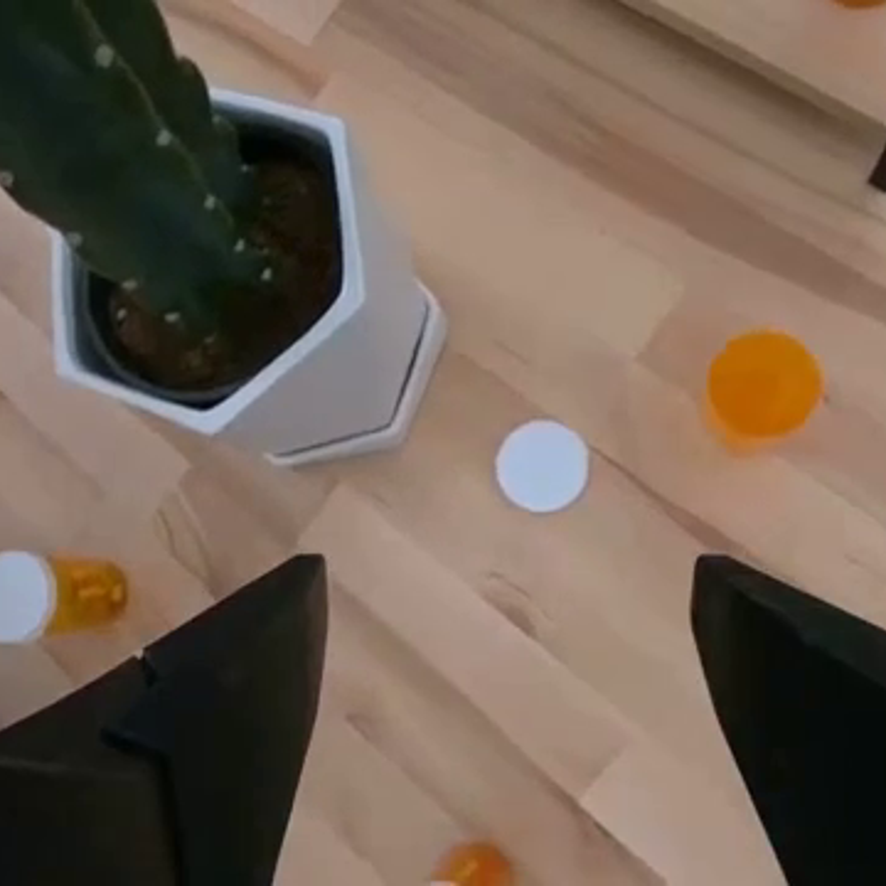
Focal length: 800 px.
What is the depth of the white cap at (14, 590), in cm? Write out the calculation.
True size ≈ 4.4 cm
Opposite edges: (14, 552), (14, 643)
Size in pixels = 643 - 552 = 91 px
Depth = focal length × true size / size in pixels = 800 × 4.4 / 91 = 38.7 cm
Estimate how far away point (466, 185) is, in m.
0.429
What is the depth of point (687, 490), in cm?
37.6
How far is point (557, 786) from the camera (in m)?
0.372
